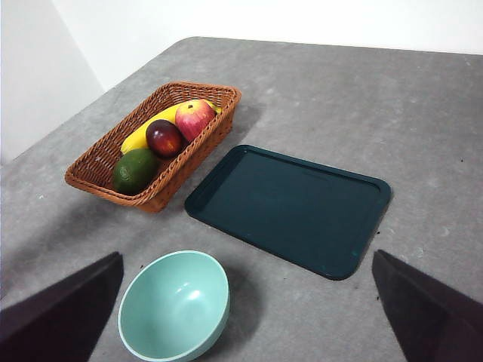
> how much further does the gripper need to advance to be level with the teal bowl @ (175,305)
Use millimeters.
About 214 millimeters
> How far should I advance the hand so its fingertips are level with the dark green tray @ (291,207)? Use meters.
About 0.326 meters
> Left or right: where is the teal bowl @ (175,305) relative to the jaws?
Left
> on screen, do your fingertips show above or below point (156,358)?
Above
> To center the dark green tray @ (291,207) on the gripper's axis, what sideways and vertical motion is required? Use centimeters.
6.2 centimeters to the right, 13.6 centimeters down
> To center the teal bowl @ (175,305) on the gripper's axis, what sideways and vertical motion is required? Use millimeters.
85 millimeters to the left, 210 millimeters down
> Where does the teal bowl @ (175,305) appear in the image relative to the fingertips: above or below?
Below
